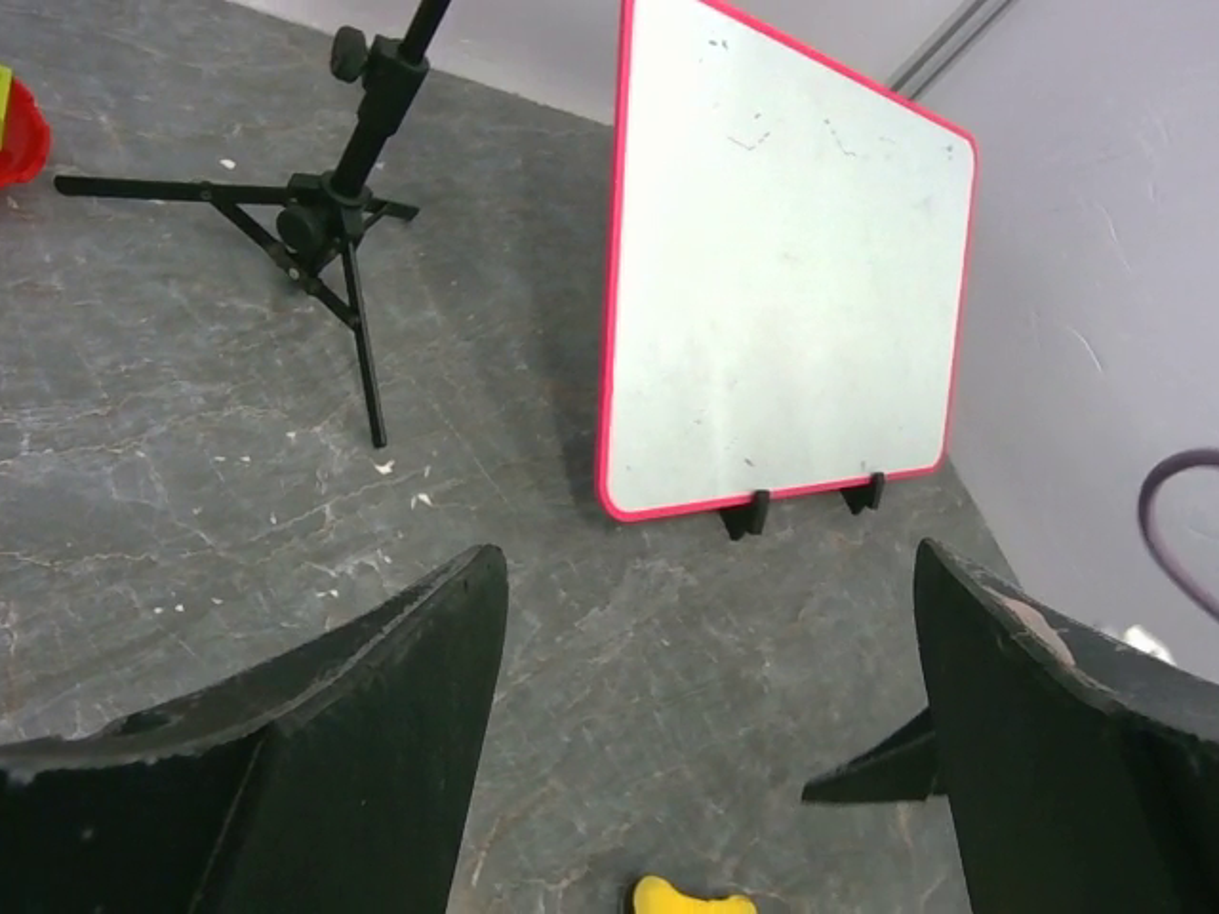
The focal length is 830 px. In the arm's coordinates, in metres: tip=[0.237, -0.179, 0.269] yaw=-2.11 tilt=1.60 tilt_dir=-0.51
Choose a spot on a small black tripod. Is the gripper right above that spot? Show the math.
Small black tripod: pixel (332, 210)
Where the gripper would land: (286, 880)
Error right in the image ≈ -0.090 m (measured in the arm's xy plane; from this camera angle, the point appears right of the landing spot)
Error up in the image ≈ 0.269 m
Image right, in the arm's axes = (cos(yaw), sin(yaw)) = (cos(-2.11), sin(-2.11)) = (-0.513, -0.858)
Image up, in the arm's axes = (-sin(yaw), cos(yaw)) = (0.858, -0.513)
Move = error right × image right + error up × image up = -0.090 × (-0.513, -0.858) + 0.269 × (0.858, -0.513) = (0.277, -0.061) m
Target = tip + move = (0.237, -0.179) + (0.277, -0.061) = (0.514, -0.240) m
Distance to move = √(0.277² + (-0.061)²) = 0.284 m
Lined up (within 0.02 m)? 0.284 ≥ 0.02, so no
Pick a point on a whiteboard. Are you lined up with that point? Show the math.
Whiteboard: pixel (791, 227)
Where the gripper would land: (286, 880)
Error right in the image ≈ 0.151 m
Error up in the image ≈ 0.391 m
Image right, in the arm's axes = (cos(yaw), sin(yaw)) = (cos(-2.11), sin(-2.11)) = (-0.513, -0.858)
Image up, in the arm's axes = (-sin(yaw), cos(yaw)) = (0.858, -0.513)
Move = error right × image right + error up × image up = 0.151 × (-0.513, -0.858) + 0.391 × (0.858, -0.513) = (0.258, -0.330) m
Target = tip + move = (0.237, -0.179) + (0.258, -0.330) = (0.495, -0.509) m
Distance to move = √(0.258² + (-0.330)²) = 0.419 m
Lined up (within 0.02 m)? 0.419 ≥ 0.02, so no
